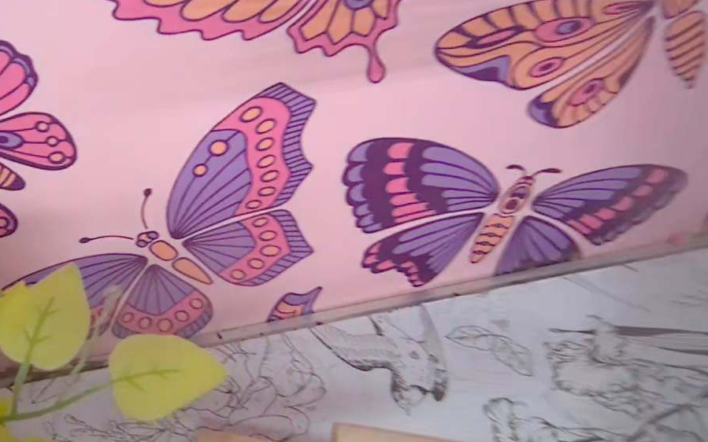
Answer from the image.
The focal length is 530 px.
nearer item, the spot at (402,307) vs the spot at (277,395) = The spot at (277,395)
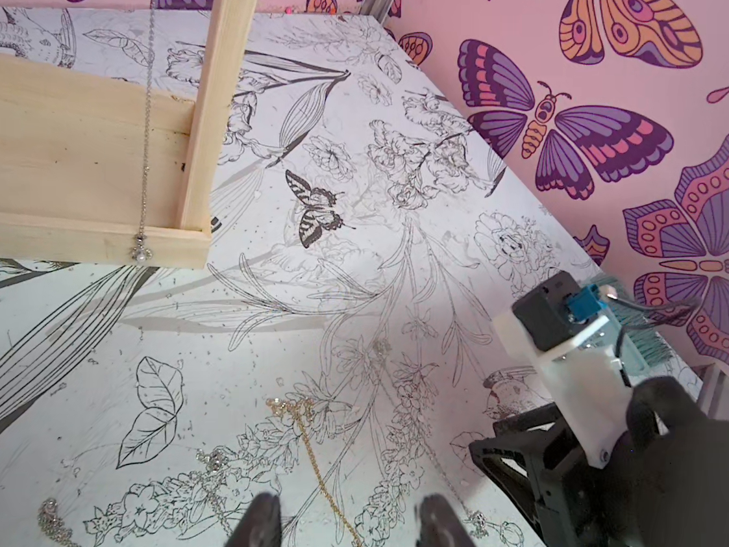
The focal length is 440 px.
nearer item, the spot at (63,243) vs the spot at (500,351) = The spot at (63,243)
